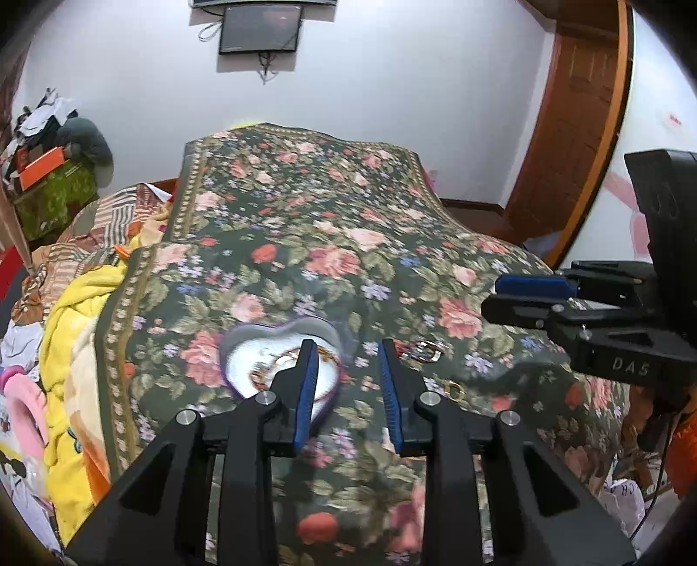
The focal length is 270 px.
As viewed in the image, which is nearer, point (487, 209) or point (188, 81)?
point (188, 81)

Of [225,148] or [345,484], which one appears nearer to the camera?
[345,484]

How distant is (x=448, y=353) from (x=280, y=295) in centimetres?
18.4

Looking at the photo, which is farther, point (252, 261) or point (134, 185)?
point (134, 185)

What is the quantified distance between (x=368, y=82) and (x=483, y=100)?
0.878 meters

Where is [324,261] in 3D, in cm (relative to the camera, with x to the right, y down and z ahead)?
(-2.8, -2.1, 29.6)

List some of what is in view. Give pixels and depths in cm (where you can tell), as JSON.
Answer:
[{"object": "wooden door", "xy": [574, 130]}, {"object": "heart-shaped box", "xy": [237, 342], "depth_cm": 20.2}, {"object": "yellow blanket", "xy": [73, 348]}, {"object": "small gold ring", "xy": [455, 390]}]

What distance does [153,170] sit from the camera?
115.7cm

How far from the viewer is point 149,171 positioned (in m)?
1.145

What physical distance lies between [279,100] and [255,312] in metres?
1.387

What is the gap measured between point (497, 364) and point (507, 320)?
12.7 cm

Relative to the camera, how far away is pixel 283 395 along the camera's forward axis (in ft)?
0.274

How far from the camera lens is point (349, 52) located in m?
1.059

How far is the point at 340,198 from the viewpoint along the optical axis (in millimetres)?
503

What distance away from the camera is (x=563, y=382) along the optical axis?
18.7cm

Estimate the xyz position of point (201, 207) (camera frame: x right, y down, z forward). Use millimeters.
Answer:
(-299, -149, 468)

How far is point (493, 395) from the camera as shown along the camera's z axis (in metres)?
0.213

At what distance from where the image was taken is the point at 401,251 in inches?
13.48
